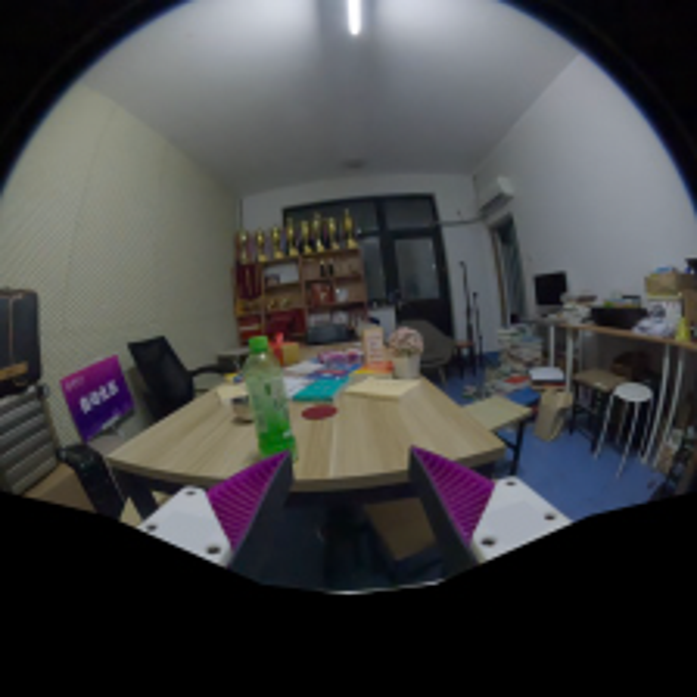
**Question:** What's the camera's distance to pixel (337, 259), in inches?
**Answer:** about 139.8 inches

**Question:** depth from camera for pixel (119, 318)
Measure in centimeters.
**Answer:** about 138.3 centimeters

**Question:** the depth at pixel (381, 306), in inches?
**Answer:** about 150.4 inches

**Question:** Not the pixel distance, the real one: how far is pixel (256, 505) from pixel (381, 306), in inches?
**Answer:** about 150.3 inches

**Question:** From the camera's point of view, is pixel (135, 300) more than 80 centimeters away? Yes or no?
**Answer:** yes

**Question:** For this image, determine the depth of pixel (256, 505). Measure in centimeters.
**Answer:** about 8.8 centimeters

